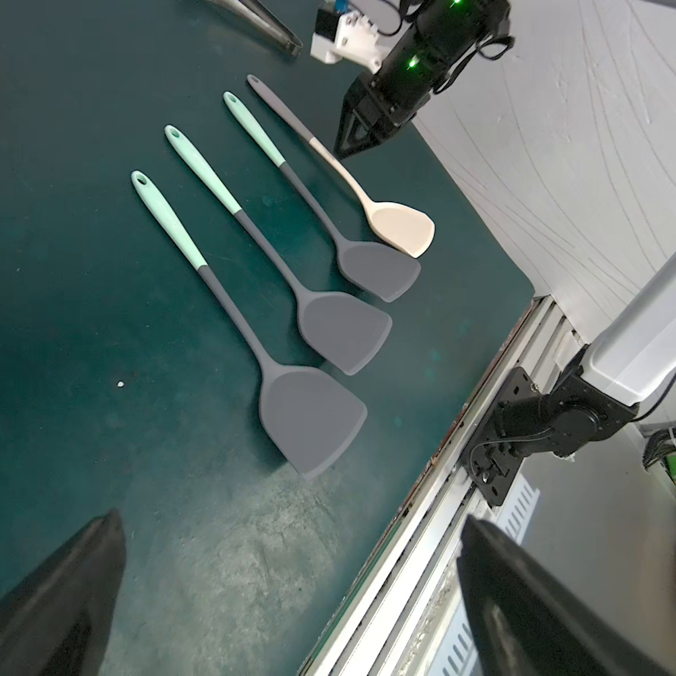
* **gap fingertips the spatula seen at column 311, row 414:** 26.1 cm
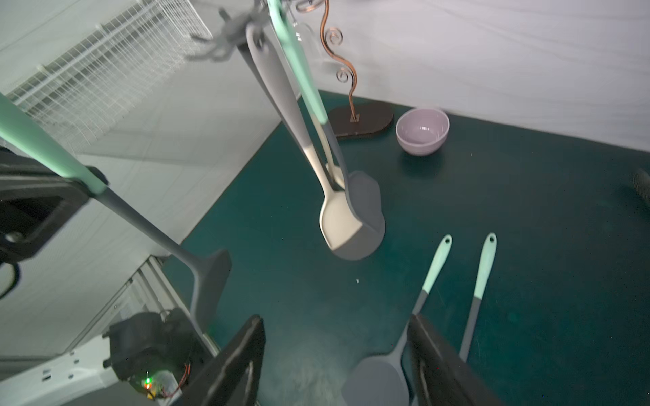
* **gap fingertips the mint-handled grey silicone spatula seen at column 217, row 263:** 24.4 cm
